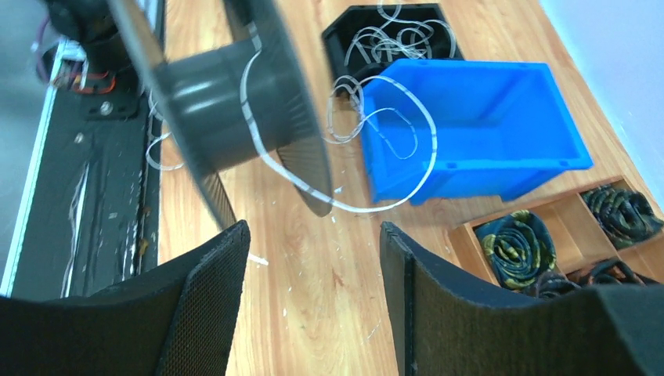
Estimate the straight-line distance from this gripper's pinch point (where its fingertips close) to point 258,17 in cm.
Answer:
12.6

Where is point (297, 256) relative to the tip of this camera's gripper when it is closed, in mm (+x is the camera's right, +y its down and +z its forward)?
(-33, 66, 259)

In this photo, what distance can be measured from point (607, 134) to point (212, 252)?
0.68 meters

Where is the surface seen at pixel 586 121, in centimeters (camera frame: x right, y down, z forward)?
(42.8, -10.7, 55.5)

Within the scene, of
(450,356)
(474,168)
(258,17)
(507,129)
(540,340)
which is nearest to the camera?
(540,340)

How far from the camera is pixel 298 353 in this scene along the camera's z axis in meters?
0.36

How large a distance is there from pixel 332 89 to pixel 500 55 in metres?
0.32

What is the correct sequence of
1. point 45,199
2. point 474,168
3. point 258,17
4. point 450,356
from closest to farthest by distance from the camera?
point 450,356
point 258,17
point 474,168
point 45,199

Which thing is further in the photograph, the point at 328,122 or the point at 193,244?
the point at 328,122

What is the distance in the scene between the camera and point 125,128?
0.45 metres

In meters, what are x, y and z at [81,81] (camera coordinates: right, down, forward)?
(-0.345, -0.145, 0.465)

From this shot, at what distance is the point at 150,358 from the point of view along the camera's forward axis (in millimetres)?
65

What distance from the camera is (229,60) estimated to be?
213 millimetres

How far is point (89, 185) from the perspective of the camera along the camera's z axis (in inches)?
16.15

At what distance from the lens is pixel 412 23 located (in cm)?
51.1

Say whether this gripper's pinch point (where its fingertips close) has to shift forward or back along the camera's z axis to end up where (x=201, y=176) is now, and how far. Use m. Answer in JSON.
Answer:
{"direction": "forward", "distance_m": 0.042}

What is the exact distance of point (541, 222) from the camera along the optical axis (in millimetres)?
396

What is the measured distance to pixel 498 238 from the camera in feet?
1.33

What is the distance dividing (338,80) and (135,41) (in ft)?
1.13

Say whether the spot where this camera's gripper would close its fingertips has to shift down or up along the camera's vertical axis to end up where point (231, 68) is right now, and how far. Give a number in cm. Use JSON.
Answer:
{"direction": "up", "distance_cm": 9.4}

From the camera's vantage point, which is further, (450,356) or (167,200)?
(167,200)

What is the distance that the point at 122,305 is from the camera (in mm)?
57

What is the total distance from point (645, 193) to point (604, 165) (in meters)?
0.07

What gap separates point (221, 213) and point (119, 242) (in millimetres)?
256

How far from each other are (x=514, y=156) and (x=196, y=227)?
1.461 feet

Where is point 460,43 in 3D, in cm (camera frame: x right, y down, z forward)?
(23.4, -25.4, 59.5)

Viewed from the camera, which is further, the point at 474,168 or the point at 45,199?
the point at 45,199
